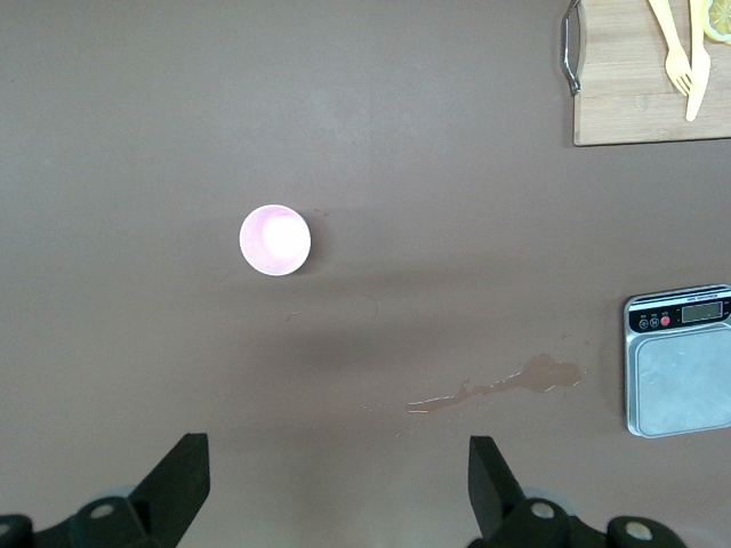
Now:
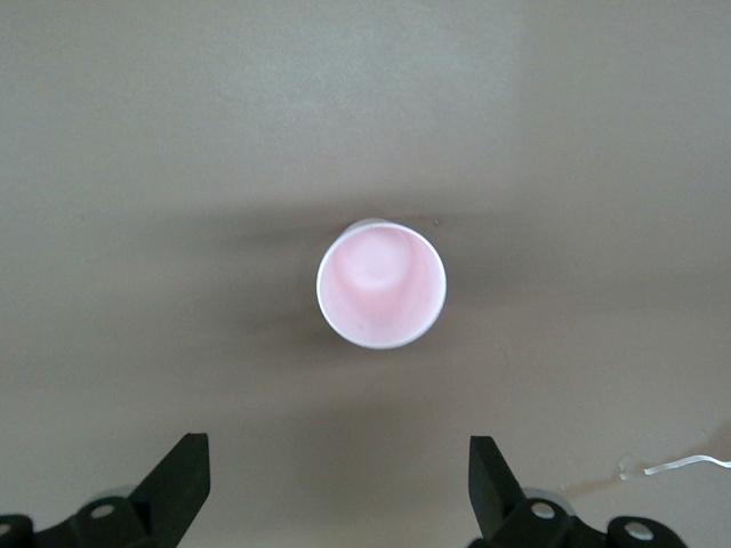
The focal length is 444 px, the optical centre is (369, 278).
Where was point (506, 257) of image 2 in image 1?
[371, 236]
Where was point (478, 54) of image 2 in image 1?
[345, 115]
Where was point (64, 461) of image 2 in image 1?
[92, 364]
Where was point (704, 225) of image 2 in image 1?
[498, 219]
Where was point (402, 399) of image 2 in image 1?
[309, 330]
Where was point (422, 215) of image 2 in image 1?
[316, 208]
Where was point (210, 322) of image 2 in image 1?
[188, 273]
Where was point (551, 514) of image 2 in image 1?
on the gripper
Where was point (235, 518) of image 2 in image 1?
[199, 413]
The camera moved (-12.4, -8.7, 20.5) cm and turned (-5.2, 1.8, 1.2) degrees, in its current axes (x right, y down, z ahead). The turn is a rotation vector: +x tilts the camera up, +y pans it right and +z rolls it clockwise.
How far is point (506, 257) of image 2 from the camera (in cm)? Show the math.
In image 1: (371, 236)
Lens distortion: small
With the camera's turn undone = (371, 236) rotated by (5.2, -1.8, -1.2) degrees = (356, 195)
Disparity in x = 356 - 506 = -150 px
Pixels from centre = 356 - 369 = -13 px
Depth = (focal length * move right - pixels from centre * move ahead) / disparity = (444 * (-12.4) - (-13) * 20.5) / (-150) = (-5505.6 - (-266.5)) / (-150) = -5239.1 / (-150) = 34.9 cm
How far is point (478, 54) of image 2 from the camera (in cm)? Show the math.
In image 1: (345, 115)
Lens distortion: small
With the camera's turn undone = (345, 115) rotated by (5.2, -1.8, -1.2) degrees = (326, 68)
Disparity in x = 326 - 478 = -152 px
Pixels from centre = 326 - 369 = -43 px
Depth = (focal length * move right - pixels from centre * move ahead) / disparity = (444 * (-12.4) - (-43) * 20.5) / (-152) = (-5505.6 - (-881.5)) / (-152) = -4624.1 / (-152) = 30.4 cm
